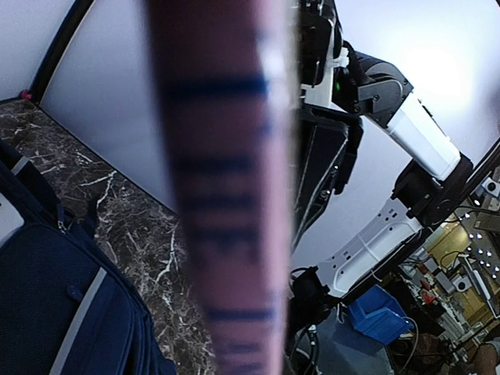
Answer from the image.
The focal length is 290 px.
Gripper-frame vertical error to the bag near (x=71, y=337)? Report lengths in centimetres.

The gripper should go 11.0cm down.

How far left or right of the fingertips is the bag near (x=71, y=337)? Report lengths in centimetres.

That's 16.6cm to the left.

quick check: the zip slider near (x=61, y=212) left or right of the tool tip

I'd say left.

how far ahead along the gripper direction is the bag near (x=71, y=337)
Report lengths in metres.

Approx. 0.078m.

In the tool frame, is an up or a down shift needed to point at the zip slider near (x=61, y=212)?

You'd move down.

